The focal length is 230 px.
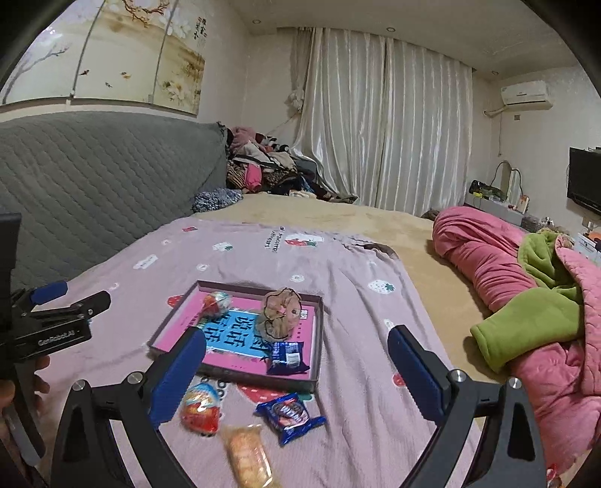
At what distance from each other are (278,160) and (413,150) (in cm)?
163.5

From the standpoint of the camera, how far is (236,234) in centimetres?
87.1

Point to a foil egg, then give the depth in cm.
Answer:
(217, 302), 44.5 cm

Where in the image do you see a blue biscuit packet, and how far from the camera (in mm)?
(287, 356), 359 mm

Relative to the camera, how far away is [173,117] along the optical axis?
1.217m

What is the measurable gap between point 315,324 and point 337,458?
0.929ft

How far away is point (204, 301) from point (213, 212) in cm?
90.7

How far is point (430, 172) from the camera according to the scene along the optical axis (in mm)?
2375

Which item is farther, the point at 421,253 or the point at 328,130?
the point at 328,130

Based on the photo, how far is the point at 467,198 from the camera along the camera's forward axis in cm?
238.1

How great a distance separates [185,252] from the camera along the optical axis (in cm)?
70.4

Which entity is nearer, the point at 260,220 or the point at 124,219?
the point at 124,219

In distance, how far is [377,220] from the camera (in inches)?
50.38

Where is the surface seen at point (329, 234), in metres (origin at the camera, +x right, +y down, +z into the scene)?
(0.132, -0.122, 0.982)

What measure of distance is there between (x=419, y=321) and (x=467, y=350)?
0.478 ft

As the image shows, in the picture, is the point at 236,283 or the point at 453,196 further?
the point at 453,196

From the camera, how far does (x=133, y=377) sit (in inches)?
2.44

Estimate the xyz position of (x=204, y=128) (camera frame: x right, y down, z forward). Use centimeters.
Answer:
(-70.7, -100.4, 141.5)

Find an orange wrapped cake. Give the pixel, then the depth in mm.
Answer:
[246,455], 192 mm

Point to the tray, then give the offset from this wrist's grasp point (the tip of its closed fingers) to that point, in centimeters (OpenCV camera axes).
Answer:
(317, 338), offset (3.6, 10.9, 29.9)

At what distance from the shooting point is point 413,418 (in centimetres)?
25.9

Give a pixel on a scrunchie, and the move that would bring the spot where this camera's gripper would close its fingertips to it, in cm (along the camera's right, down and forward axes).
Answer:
[280,313], offset (-3.7, 6.3, 31.0)
